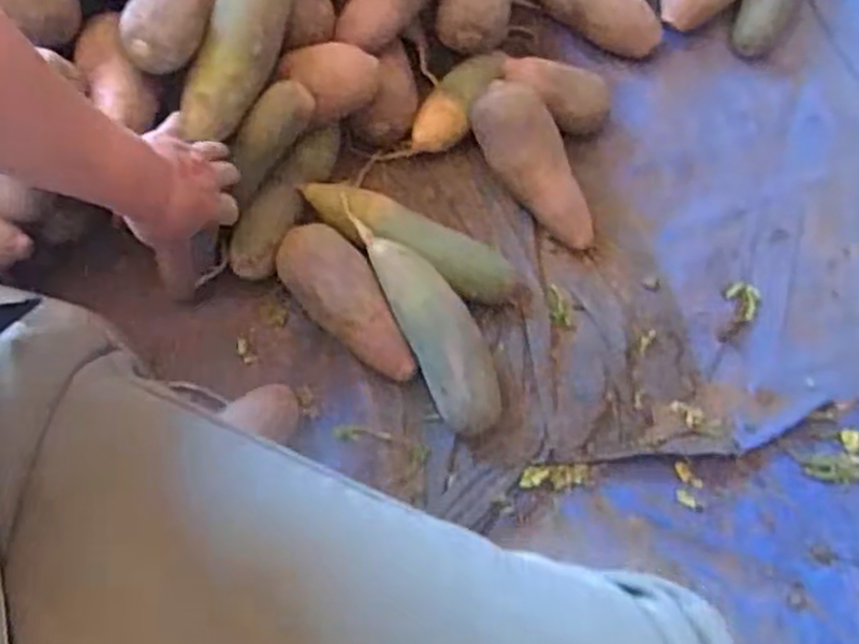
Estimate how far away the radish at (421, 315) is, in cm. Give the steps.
Opposite edges: (347, 198), (456, 432)
Actual size ≈ 23.3 cm
Size in the image = √((456 − 347)² + (432 − 198)²) = 258 px
Focal length ≈ 800 px
Depth = focal length × actual size / size in the image = 800 × 23.3 / 258 = 72.2 cm
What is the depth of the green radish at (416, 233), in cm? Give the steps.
Opposite edges: (305, 185), (516, 291)
Actual size ≈ 22.2 cm
Size in the image = √((516 − 305)² + (291 − 185)²) = 236 px
Depth = focal length × actual size / size in the image = 800 × 22.2 / 236 = 75.3 cm
